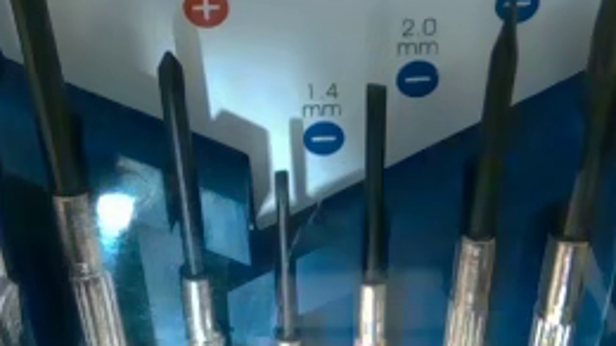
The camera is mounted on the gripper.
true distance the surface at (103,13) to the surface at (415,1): 2.5 centimeters
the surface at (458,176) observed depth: 6.8 centimeters
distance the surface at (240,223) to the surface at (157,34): 1.9 centimeters
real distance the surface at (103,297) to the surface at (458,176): 3.4 centimeters
